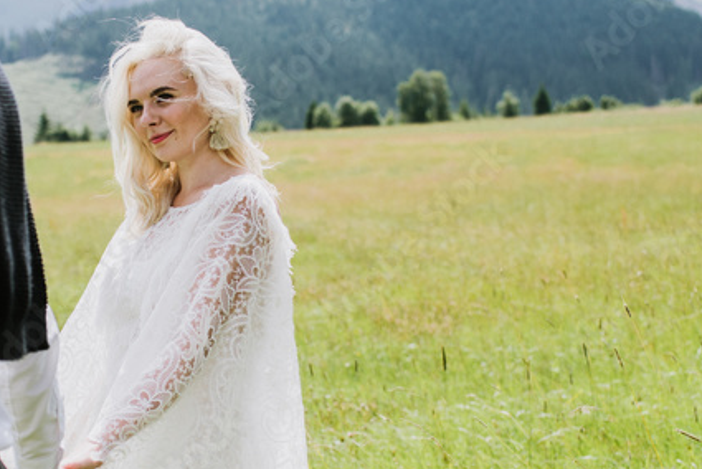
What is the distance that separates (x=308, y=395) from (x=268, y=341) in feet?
12.8

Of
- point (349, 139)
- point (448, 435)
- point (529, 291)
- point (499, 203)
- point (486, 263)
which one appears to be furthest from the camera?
point (349, 139)

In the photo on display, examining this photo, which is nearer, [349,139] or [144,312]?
[144,312]

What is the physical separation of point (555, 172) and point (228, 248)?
2710 centimetres

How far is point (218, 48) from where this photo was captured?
3087 millimetres

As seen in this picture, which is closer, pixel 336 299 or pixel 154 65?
pixel 154 65

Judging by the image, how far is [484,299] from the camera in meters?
9.81

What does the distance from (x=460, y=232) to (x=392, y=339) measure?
7993 mm

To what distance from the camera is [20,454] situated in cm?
193

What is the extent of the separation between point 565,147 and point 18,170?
39.8 metres

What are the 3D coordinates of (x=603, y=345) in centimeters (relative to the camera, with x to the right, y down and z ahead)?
(180, 81, 731)

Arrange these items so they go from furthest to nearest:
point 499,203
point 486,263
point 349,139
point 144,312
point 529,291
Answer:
1. point 349,139
2. point 499,203
3. point 486,263
4. point 529,291
5. point 144,312

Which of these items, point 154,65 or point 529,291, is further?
point 529,291

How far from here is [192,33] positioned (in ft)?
10.2

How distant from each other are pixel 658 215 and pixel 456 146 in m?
27.9

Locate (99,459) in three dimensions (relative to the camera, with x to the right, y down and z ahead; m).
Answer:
(-0.64, 0.58, 2.42)

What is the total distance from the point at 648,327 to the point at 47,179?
32926 mm

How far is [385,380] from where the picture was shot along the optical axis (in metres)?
7.18

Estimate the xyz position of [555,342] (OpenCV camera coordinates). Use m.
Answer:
(1.57, 0.85, 7.85)

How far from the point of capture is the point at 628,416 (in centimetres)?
538

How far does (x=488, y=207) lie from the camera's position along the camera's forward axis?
801 inches

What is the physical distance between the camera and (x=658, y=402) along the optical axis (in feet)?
18.8

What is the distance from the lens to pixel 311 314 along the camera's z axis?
9.98 meters
